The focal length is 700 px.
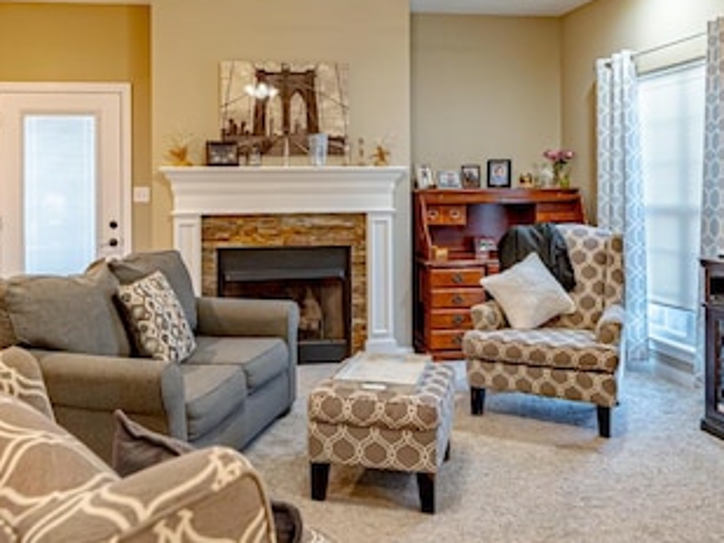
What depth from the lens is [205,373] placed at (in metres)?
3.25

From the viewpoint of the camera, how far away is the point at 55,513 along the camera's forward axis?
74 centimetres

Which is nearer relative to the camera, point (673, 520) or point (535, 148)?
point (673, 520)

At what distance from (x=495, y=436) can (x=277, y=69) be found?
2.97 m

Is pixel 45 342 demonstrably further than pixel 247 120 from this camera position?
No

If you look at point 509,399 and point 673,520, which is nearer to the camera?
point 673,520

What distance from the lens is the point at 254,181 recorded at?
16.6ft

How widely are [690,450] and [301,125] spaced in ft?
10.4

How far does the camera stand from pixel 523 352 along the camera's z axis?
3.95 m

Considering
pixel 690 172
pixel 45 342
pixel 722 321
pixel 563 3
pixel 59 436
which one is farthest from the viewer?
pixel 563 3

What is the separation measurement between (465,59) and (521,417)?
319 cm

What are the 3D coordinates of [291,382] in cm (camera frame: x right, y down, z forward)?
(-42, 61, 409)

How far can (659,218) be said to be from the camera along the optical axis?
513 centimetres

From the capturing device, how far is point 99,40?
5.25m

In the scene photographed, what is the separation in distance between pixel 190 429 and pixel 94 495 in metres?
2.26

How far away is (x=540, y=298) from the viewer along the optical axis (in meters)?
4.26

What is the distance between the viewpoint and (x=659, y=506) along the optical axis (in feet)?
10.3

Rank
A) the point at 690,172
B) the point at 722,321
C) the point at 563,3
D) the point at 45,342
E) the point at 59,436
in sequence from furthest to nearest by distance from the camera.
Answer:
the point at 563,3 > the point at 690,172 > the point at 722,321 > the point at 45,342 > the point at 59,436

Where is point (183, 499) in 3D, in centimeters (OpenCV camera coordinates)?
(-19, 23, 75)

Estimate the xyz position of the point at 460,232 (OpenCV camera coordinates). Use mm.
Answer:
(778, -340, 5859)

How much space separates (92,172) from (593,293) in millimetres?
3747

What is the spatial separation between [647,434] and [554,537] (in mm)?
1380

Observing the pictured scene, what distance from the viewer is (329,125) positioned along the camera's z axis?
17.2ft
